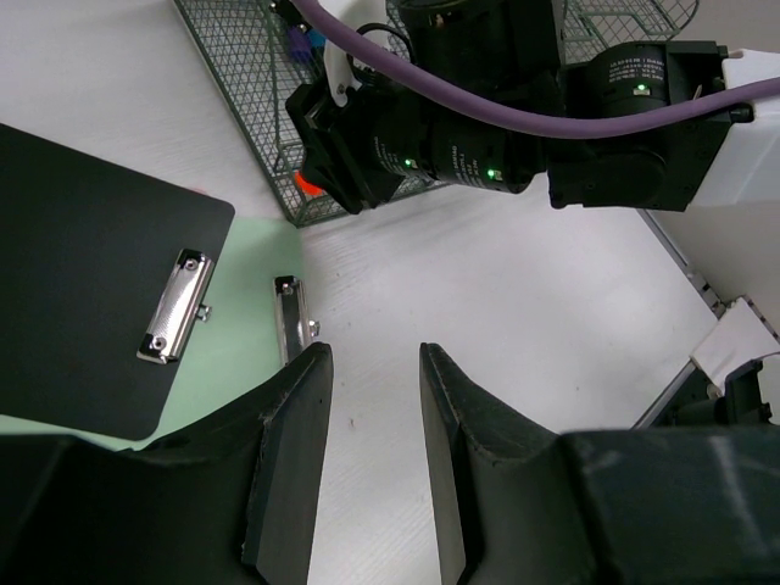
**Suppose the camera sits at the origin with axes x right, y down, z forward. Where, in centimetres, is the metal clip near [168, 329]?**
(-17.6, 2.4, 37.2)

